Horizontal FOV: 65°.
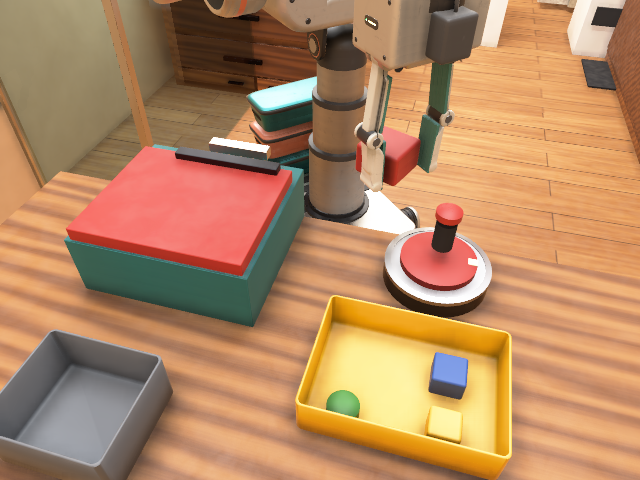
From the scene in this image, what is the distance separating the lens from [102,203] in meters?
0.85

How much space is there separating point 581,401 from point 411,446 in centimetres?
28.6

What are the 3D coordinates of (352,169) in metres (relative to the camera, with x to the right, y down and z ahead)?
(0.086, -0.187, 1.339)

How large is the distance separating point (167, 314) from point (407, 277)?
419mm

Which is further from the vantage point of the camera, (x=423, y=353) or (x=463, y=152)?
(x=463, y=152)

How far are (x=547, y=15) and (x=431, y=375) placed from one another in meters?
4.43

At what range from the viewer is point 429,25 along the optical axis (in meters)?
0.39

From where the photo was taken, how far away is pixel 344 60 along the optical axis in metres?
1.15

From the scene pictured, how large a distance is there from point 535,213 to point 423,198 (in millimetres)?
516

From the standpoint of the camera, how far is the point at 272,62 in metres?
2.96

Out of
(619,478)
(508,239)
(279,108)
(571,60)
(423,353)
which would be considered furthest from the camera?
(571,60)

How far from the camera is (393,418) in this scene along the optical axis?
725mm

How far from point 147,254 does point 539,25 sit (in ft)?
13.92

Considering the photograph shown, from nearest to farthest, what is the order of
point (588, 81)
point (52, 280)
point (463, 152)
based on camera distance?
point (52, 280) → point (463, 152) → point (588, 81)

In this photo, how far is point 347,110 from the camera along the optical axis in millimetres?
1222

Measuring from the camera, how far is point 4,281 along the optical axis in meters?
0.92

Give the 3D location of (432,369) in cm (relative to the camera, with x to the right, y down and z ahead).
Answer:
(16.6, 19.2, 74.7)

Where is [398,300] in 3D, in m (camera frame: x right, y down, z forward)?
(0.138, 0.106, 0.887)

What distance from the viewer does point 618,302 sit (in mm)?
892

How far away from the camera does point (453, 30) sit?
0.38 metres

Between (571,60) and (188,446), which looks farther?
(571,60)

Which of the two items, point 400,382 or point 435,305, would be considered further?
point 435,305

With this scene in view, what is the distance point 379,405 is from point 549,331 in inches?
12.88
